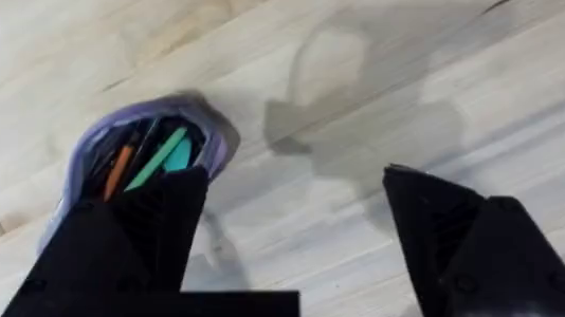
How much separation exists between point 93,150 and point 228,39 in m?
0.167

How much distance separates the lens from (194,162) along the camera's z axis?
0.381 meters

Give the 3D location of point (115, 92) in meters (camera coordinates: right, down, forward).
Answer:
(-0.179, -0.072, 0.422)

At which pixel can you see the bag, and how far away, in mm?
(204, 125), 369 mm

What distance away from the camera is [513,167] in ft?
1.244

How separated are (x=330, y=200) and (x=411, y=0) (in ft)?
0.703

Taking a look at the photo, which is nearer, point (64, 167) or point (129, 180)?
point (129, 180)

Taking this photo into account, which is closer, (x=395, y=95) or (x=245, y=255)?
(x=395, y=95)

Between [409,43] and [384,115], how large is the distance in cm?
7.4

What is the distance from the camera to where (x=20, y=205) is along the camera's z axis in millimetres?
461

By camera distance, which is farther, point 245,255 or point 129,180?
point 245,255

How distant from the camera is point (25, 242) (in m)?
0.469

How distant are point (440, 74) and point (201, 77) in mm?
242

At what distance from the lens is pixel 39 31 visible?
42.2cm

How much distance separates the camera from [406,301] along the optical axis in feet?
1.371

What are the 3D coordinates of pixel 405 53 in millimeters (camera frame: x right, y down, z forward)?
(121, -104, 375)

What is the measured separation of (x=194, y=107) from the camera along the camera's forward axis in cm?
39.3

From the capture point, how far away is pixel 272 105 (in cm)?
40.1

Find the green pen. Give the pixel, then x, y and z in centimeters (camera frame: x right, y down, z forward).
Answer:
(162,156), at (-11.9, -0.2, 38.9)
